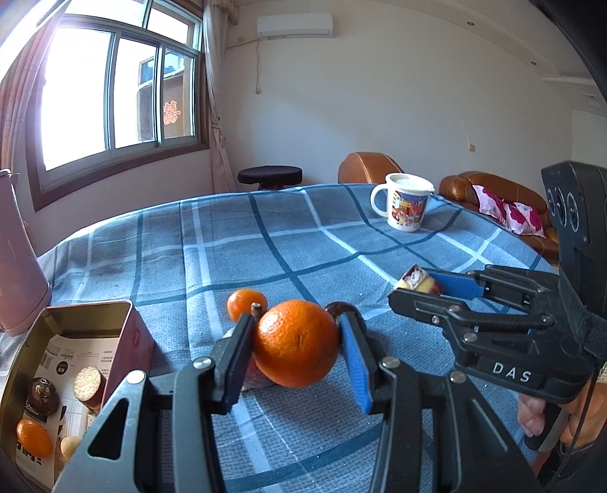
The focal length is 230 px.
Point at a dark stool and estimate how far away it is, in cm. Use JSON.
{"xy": [270, 177], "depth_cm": 192.9}
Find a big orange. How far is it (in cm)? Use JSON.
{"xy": [298, 339], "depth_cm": 9.8}
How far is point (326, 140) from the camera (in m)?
2.194
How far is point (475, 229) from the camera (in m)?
0.353
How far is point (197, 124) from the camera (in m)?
1.810
